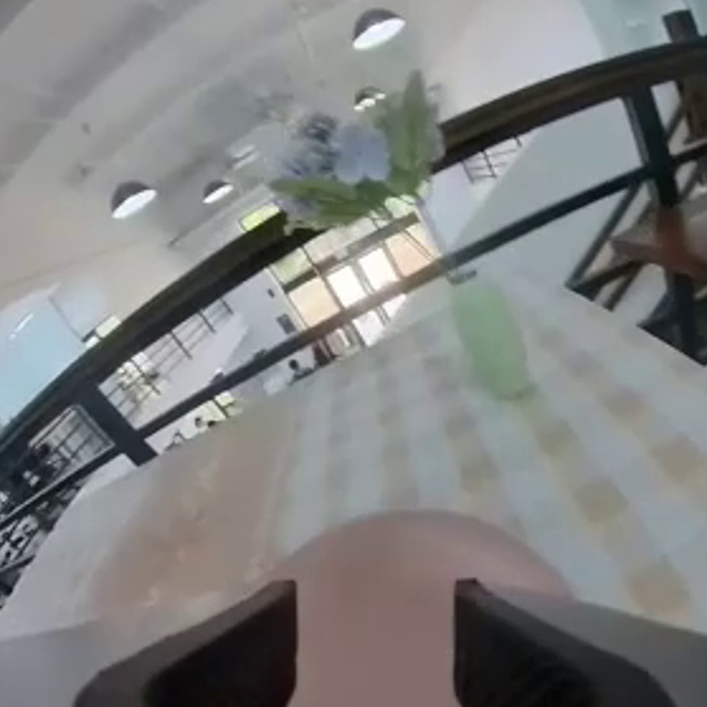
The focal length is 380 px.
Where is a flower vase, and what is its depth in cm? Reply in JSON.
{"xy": [485, 323], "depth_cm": 31.8}
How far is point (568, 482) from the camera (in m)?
0.255
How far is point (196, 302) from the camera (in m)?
0.721
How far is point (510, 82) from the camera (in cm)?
348.3
